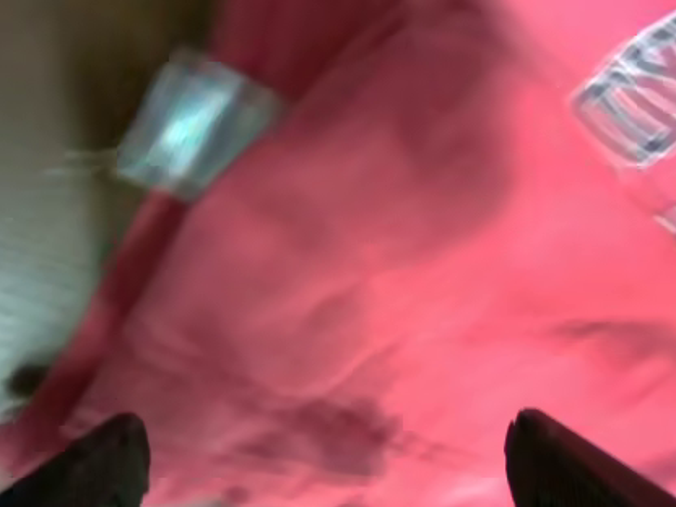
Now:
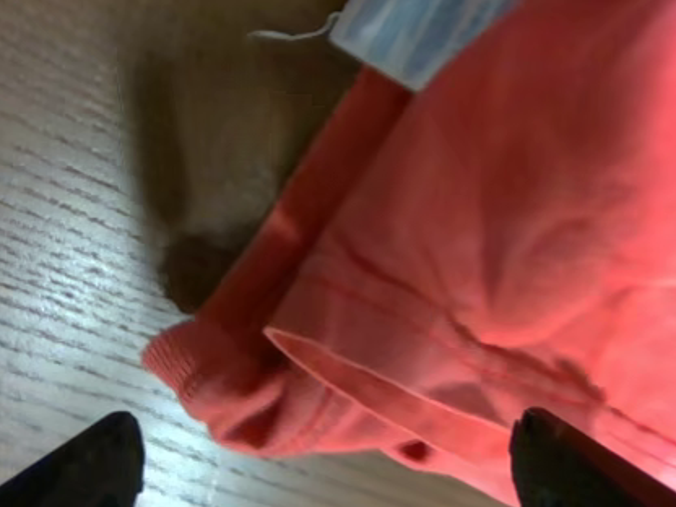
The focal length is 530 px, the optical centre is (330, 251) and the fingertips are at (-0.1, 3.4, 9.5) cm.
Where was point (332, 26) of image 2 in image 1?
[118, 158]
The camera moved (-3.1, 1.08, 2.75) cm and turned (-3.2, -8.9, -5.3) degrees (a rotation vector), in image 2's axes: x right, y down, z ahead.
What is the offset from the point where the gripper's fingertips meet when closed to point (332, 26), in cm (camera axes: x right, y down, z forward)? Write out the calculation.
In image 1: (118, 158)
Lens distortion: small
Without the rotation = (118, 158) rotated by (3.2, 8.9, 5.3) degrees = (217, 117)
Parallax in x = 217 − 332 = -115 px
Pixels from centre = 217 − 330 = -113 px
Depth = (focal length × move right − pixels from centre × move ahead) / parallax = (530 × (-3.1) − (-113) × 2.75) / (-115) = (-1643 − (-310.75)) / (-115) = -1332.25 / (-115) = 11.6 cm
Right of the camera = (x − centre x) × depth / focal length = (332 − 330) × 11.6 / 530 = 0.0 cm
Down from the camera = (y − centre y) × depth / focal length = (26 − 251) × 11.6 / 530 = -4.9 cm
From the fingertips = (right, down, depth) − fingertips = (0.0, -4.9, 11.6) − (-0.1, 3.4, 9.5) = (0.1, -8.3, 2.1) cm
Between the fingers? no
